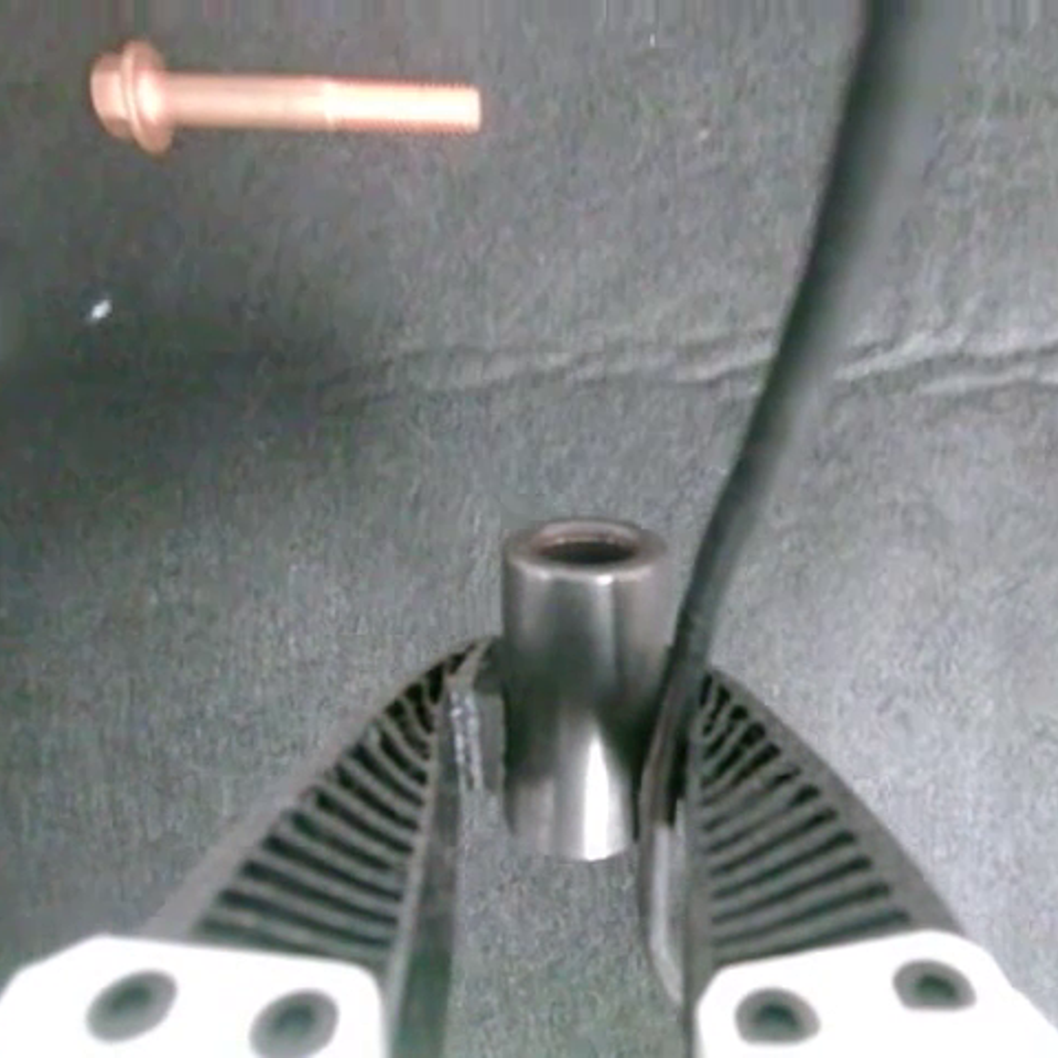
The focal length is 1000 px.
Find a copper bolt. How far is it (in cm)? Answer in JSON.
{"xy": [144, 100], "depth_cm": 21.6}
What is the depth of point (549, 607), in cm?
11.3
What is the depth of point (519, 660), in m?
0.117
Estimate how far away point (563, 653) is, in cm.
11.4
